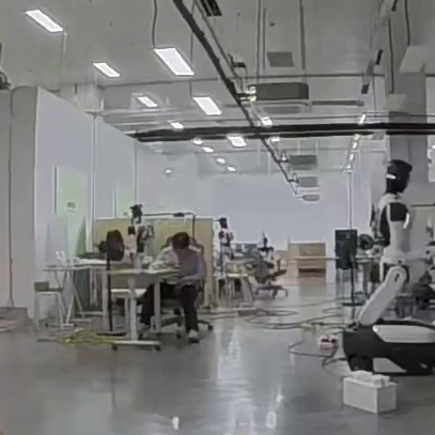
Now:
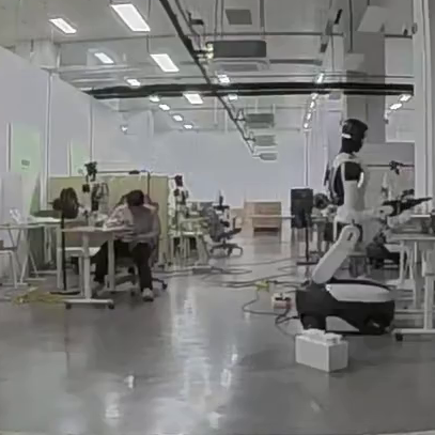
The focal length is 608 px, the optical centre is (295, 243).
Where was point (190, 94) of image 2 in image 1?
[233, 137]
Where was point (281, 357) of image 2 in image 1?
[328, 399]
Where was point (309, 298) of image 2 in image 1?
[356, 339]
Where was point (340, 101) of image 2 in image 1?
[383, 141]
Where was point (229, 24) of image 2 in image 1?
[271, 66]
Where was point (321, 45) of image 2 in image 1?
[362, 86]
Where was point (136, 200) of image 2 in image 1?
[181, 242]
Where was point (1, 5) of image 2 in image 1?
[45, 50]
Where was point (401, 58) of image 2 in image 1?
out of view
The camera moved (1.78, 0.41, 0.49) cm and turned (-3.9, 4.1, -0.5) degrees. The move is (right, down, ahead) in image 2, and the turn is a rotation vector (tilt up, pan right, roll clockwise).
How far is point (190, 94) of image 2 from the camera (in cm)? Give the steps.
Match in image 1: (233, 137)
Lens distortion: small
With the camera's turn undone = (233, 137) rotated by (3.9, -4.1, 0.5) degrees = (189, 92)
Shift in y = 92 − 94 = -2 px, too small to triangulate
Depth by eye ≈ 791.5 cm
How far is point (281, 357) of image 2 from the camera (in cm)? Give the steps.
Match in image 1: (328, 399)
Lens distortion: small
With the camera's turn undone = (328, 399) rotated by (3.9, -4.1, 0.5) degrees = (283, 355)
Shift in x = 283 − 281 = 2 px, too small to triangulate
Depth by eye ≈ 375.4 cm
